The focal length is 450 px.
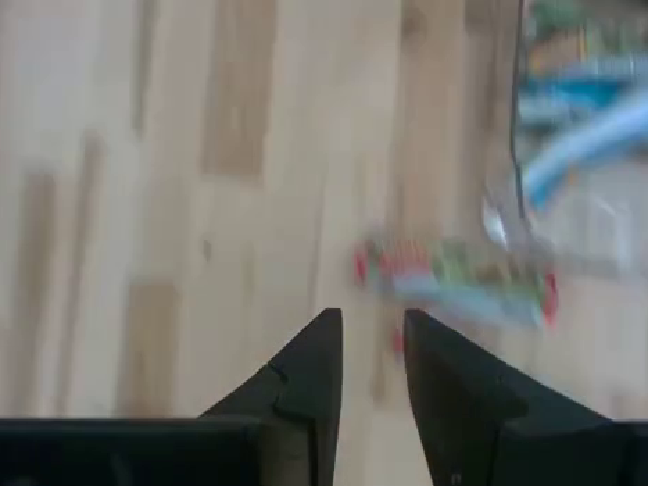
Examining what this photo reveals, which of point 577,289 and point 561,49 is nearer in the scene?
point 561,49

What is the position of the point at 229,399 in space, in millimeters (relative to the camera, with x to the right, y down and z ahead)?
(-13, 22, 63)

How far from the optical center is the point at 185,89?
1.050 ft

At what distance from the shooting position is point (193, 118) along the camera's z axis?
1.043 ft

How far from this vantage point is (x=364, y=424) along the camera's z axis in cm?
29.5

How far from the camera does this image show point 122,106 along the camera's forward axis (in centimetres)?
32.3

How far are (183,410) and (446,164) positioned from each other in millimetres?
242

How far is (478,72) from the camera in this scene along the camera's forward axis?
11.93 inches

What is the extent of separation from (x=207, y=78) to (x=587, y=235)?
0.910ft

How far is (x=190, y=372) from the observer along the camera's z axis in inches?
12.07

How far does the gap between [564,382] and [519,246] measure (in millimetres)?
91

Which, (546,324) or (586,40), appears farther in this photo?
(546,324)

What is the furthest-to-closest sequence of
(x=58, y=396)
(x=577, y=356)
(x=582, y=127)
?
(x=58, y=396), (x=577, y=356), (x=582, y=127)

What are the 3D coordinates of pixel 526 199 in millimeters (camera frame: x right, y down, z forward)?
(131, -28, 289)

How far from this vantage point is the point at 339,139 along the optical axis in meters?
0.31

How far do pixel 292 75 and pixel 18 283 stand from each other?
0.24 meters

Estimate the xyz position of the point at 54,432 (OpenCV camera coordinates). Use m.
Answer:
(-0.021, 0.015, 0.035)

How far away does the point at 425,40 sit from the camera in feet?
1.01

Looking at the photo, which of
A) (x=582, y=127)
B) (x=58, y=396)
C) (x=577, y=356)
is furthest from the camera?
(x=58, y=396)

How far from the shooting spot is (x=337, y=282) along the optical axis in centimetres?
30.1

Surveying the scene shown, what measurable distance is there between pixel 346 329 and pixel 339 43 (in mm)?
196

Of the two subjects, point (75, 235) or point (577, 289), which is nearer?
point (577, 289)
